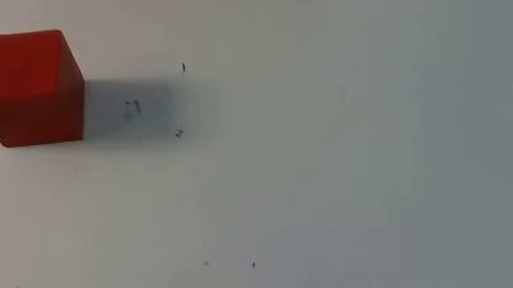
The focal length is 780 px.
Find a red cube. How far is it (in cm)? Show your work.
Location: (27, 85)
Endpoints: (23, 34), (33, 144)
Span in the image = sqrt((33 - 23)**2 + (144 - 34)**2) = 110 px
True span ~ 6.8 cm
Distance from the camera = focal length * true span / span in the image = 780 * 6.8 / 110 = 48.2 cm
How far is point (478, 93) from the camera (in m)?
0.520
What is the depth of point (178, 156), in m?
0.497
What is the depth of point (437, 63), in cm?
53.3
